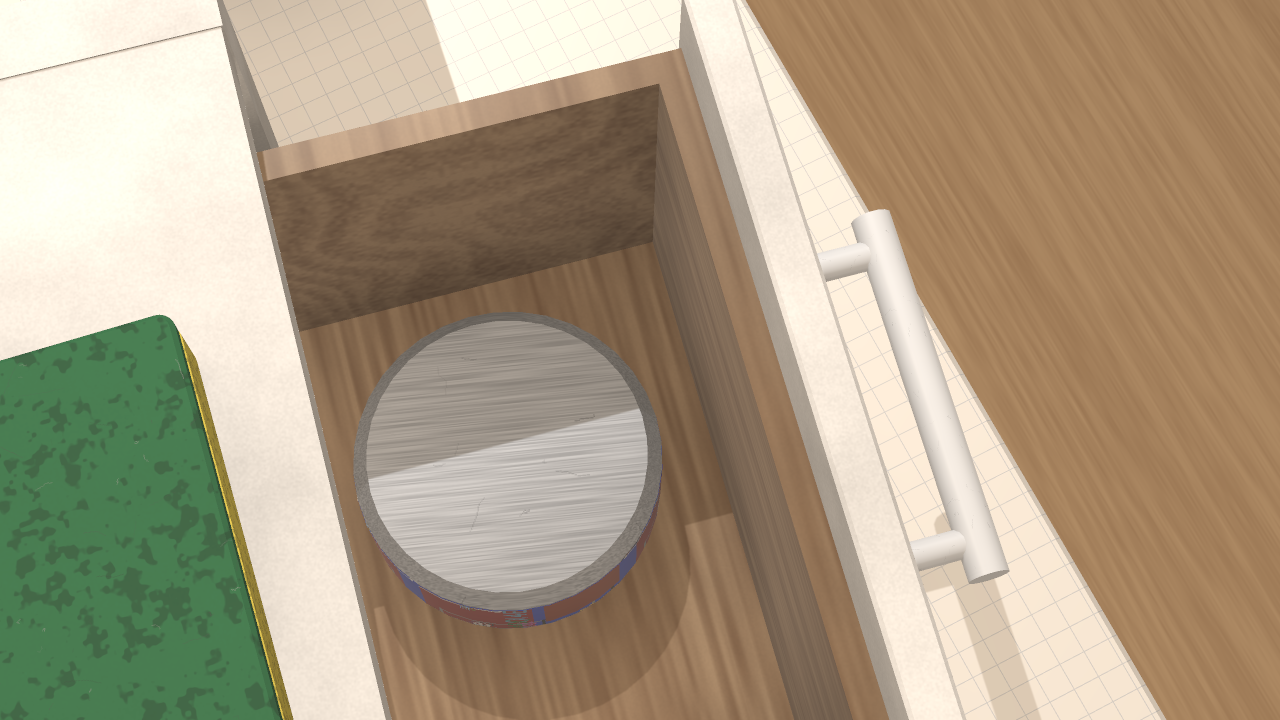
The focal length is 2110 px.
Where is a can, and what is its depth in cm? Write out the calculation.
Pixel: (509, 469)
Edge pixels: (507, 312), (507, 627)
Span in the image = 627 - 312 = 315 px
Real span ≈ 8.7 cm
Distance from the camera = focal length · real span / span in the image = 2110 · 8.7 / 315 = 58.3 cm
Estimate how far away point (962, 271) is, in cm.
155.9
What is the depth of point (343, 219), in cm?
55.6
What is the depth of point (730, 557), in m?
0.60
